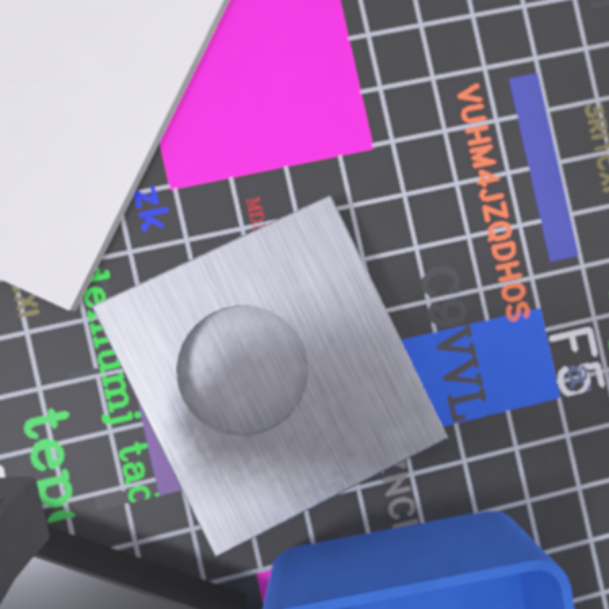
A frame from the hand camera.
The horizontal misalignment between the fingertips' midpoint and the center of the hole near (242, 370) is 3.1 cm.
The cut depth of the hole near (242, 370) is 0.4 cm.
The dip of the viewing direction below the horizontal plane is 87°.
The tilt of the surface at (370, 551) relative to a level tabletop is 90°.
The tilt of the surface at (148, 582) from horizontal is 90°.
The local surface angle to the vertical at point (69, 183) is 90°.
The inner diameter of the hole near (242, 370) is 3.3 cm.
